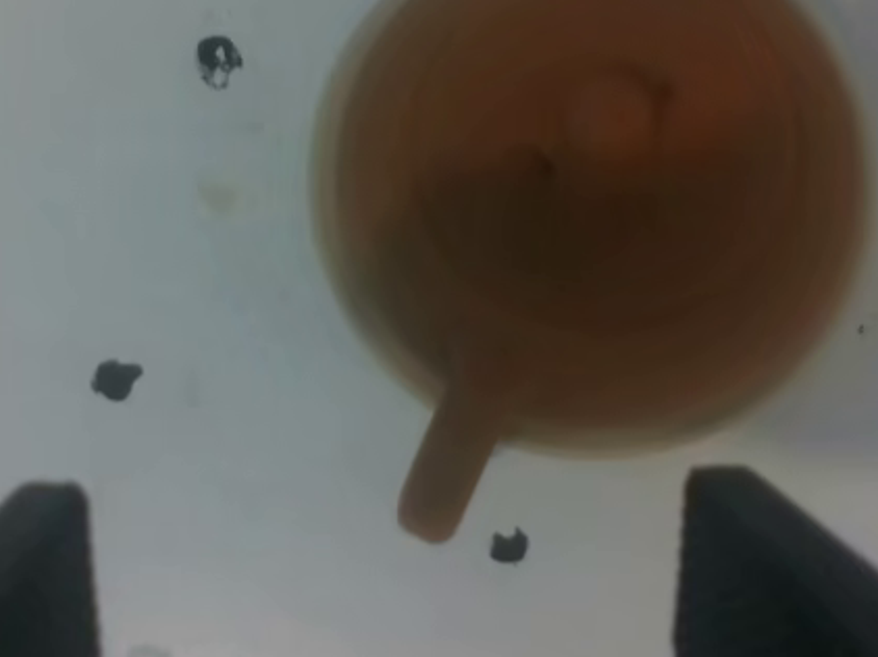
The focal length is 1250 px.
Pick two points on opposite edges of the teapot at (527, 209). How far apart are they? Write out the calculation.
Actual size ≈ 10.6 cm
Opposite edges: (338, 289), (842, 77)
Size in pixels = √((842 - 338)² + (289 - 77)²) = 547 px
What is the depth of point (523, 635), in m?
0.25
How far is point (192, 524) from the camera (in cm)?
26.0
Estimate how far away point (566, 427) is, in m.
0.21
